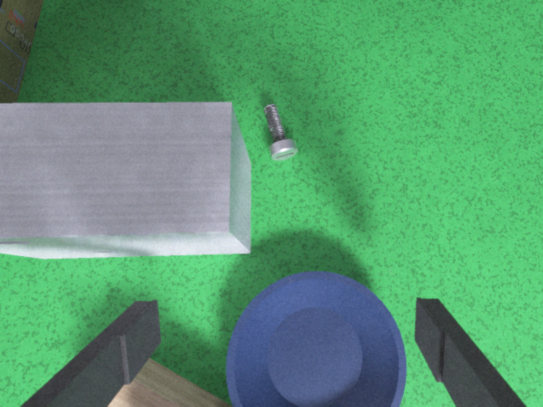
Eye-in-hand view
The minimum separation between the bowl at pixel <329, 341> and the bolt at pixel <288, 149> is 65 mm.
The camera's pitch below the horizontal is 76 deg.
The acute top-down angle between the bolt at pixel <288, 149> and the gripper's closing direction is 73 deg.
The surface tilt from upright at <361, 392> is 43 deg.
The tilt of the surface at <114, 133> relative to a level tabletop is 0 deg.
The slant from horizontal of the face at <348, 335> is 0 deg.
